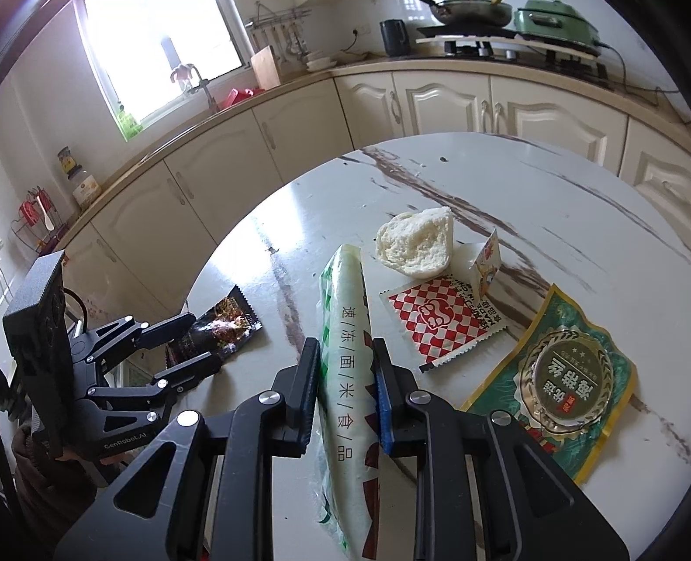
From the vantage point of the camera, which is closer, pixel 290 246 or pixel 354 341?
pixel 354 341

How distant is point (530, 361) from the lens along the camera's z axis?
12.3 cm

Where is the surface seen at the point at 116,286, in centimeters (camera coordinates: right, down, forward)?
(-108.7, 3.1, 94.2)

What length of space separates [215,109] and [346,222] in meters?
1.486

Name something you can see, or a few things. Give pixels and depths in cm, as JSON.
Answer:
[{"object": "white bag", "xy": [348, 371], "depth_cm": 9.1}]

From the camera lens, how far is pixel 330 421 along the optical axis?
8.2 cm

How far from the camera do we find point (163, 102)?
1109mm

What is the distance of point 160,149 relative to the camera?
83.2 centimetres

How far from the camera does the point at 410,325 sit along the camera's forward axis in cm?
16.5

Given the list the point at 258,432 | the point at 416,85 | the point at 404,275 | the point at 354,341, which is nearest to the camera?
the point at 258,432

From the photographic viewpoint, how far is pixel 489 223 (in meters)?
0.209

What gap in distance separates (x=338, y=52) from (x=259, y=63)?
2.252 feet

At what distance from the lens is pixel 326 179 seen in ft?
1.090

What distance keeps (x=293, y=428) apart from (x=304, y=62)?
6.491 feet

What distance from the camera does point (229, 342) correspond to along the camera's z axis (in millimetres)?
195

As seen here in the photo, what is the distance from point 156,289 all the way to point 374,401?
137.0 cm

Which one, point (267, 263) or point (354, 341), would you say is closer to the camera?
point (354, 341)

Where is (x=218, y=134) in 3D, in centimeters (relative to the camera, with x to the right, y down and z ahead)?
(-52.8, -60.9, 92.0)
